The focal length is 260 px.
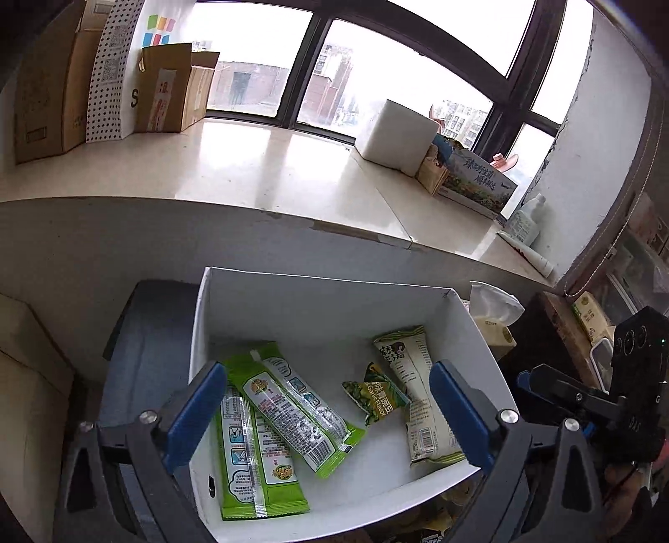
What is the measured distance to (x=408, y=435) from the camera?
26.0cm

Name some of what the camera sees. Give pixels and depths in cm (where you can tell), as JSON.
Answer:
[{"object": "white box", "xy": [317, 300], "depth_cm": 25.7}, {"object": "long green packet", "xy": [293, 408], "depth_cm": 23.1}, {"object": "pale window sill", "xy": [259, 167]}, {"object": "cream seat", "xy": [26, 376]}]

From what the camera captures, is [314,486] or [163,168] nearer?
[314,486]

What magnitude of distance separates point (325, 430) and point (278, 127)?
0.745 meters

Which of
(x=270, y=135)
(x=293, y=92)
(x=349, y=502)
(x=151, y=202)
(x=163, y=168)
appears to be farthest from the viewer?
(x=293, y=92)

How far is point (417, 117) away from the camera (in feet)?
1.701

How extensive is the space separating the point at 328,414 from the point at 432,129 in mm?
679

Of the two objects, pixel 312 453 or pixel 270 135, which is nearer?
pixel 312 453

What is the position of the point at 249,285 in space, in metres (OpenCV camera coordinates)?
(-0.072, -0.003, 0.223)

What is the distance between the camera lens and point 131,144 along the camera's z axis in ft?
1.055

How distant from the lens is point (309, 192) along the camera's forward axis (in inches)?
13.52

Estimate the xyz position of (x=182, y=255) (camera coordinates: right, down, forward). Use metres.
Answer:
(-0.189, -0.044, 0.289)

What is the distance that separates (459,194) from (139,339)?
2.559 ft

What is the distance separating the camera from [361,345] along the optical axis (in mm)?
335

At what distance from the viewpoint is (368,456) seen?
237mm

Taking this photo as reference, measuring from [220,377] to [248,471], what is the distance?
0.151 metres

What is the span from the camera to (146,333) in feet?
0.827

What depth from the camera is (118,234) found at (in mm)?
242
